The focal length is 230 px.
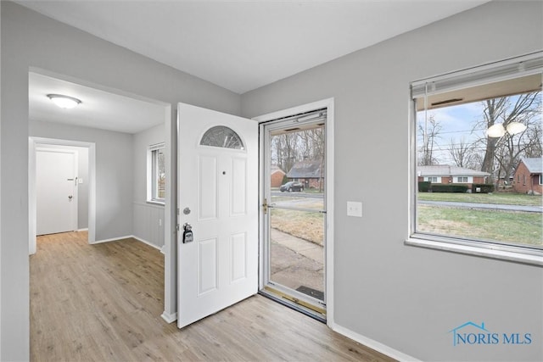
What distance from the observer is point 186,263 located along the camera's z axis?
2.03 meters

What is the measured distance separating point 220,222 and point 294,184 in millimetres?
892

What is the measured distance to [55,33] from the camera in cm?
156

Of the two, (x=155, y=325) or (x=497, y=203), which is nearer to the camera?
(x=497, y=203)

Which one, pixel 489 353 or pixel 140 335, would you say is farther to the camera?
pixel 140 335

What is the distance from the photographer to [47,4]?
4.65 feet

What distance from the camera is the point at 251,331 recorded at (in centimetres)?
198

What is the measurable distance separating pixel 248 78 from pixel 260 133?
602mm

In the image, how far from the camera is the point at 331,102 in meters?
2.03

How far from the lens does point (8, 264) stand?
1.38 m

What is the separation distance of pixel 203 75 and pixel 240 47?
0.64 metres

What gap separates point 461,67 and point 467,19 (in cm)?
29

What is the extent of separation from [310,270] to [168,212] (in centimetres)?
160

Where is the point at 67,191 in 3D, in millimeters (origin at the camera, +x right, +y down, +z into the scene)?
(-4911, 245, 5477)

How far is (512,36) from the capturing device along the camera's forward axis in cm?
133

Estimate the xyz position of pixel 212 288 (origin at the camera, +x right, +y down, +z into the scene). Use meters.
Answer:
(-0.58, 1.06, 2.23)

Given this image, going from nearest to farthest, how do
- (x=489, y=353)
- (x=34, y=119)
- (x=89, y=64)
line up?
(x=489, y=353) → (x=89, y=64) → (x=34, y=119)

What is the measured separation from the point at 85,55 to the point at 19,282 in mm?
1597

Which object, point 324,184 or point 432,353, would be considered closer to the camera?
point 432,353

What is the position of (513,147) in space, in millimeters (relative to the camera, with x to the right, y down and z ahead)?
(1501, -210, 1410)

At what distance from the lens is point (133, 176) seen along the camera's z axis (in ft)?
17.0

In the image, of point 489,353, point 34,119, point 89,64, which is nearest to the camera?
point 489,353

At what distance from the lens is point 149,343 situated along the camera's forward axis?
184 cm
